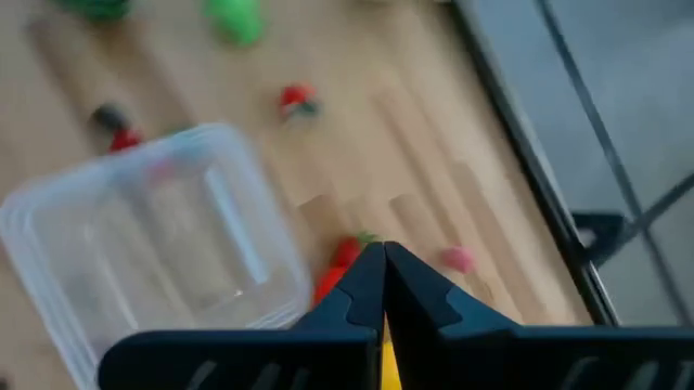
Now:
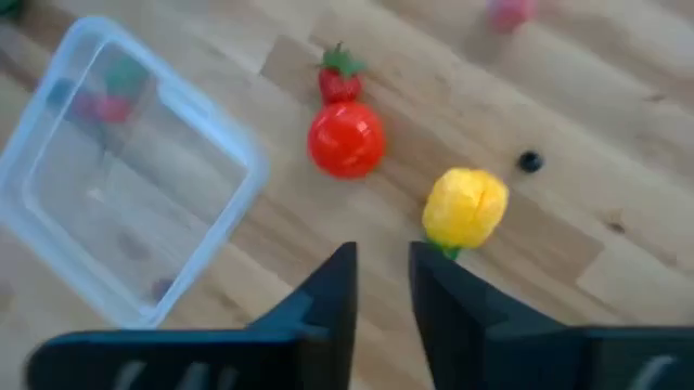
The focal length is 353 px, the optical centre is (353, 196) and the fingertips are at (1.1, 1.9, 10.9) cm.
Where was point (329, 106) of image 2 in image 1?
[332, 267]
